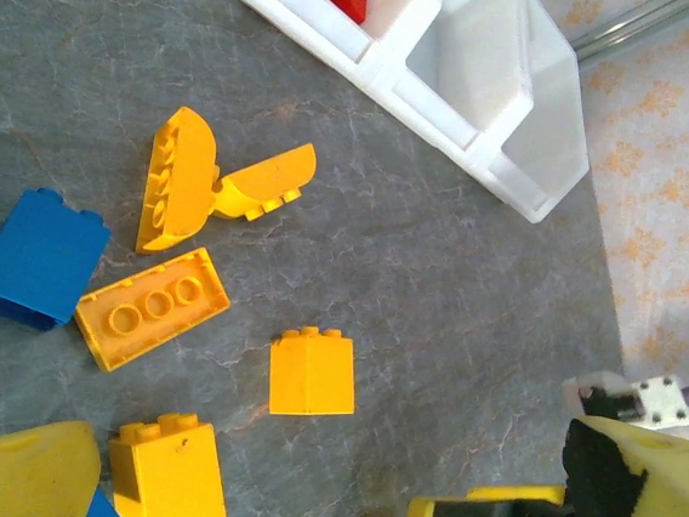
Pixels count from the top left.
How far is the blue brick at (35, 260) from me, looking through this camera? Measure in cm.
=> About 15.7 cm.
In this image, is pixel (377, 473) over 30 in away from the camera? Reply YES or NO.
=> NO.
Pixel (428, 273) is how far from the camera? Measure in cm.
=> About 37.2 cm.
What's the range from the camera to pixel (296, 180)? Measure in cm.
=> About 25.2 cm.
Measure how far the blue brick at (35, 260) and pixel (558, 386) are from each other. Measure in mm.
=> About 481 mm.
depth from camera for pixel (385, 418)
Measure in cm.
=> About 30.4 cm.
